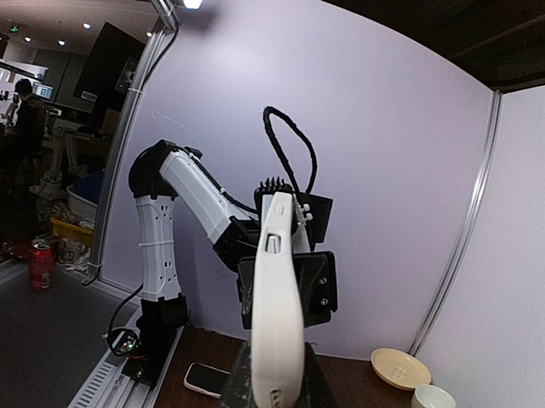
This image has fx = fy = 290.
I want to know how far the surface at (283,334) is from the camera. (in centimetres)

5.7 centimetres from the camera.

What distance separates the surface at (243,262) from the camera? (in centimetres)

27.4 centimetres, roughly.

Pick the farther one: the surface at (417,369) or the surface at (408,13).

The surface at (408,13) is further.

Which is closer to the camera if you compare the surface at (113,373) and the surface at (40,252)?

The surface at (113,373) is nearer the lens.

Give the depth of the surface at (36,116) relative to the camera. (in centimetres)

I'd estimate 257.5 centimetres.

Let me check the distance from the surface at (40,252) to the surface at (113,373). (in centimetres)

Approximately 32.9 centimetres.

